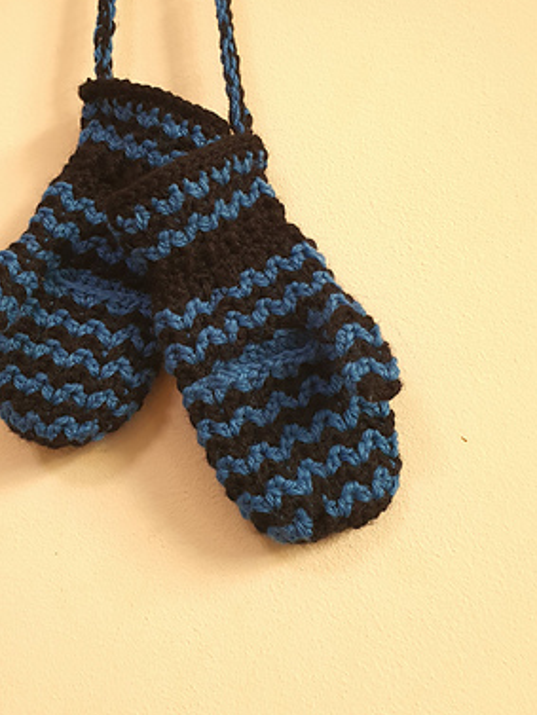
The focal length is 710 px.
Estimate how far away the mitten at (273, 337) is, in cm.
30.0
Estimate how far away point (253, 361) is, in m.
0.280
